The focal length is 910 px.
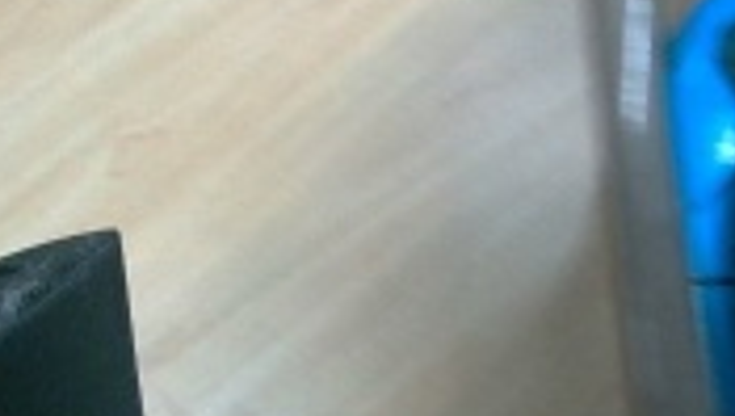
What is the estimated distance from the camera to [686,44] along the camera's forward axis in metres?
0.168

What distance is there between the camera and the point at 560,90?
0.930 feet

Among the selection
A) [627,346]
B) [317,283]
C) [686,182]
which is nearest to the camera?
[686,182]

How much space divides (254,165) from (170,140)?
28 mm

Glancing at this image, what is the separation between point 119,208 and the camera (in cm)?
28.6

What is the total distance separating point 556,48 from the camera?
0.954ft

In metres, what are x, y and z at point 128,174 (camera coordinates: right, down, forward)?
(-0.071, -0.010, 0.290)

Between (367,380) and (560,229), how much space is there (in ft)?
0.232

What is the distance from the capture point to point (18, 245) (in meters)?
0.285

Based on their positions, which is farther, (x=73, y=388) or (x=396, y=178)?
(x=396, y=178)

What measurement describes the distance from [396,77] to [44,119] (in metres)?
0.111

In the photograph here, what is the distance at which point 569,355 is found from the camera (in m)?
0.247

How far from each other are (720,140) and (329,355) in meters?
0.134

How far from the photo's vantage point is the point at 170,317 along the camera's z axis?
0.269 m

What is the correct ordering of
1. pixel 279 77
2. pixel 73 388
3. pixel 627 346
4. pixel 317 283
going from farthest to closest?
1. pixel 279 77
2. pixel 317 283
3. pixel 627 346
4. pixel 73 388

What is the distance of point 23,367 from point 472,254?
19.7 centimetres

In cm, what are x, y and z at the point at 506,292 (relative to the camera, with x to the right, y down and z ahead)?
(4.0, 2.4, 25.7)

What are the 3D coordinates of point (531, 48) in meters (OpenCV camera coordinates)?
(0.053, -0.051, 0.292)

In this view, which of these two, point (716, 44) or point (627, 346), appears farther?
point (627, 346)

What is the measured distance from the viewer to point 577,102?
11.05 inches

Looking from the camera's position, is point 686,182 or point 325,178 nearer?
point 686,182

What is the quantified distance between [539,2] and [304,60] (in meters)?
0.079

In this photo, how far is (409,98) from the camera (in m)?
0.289
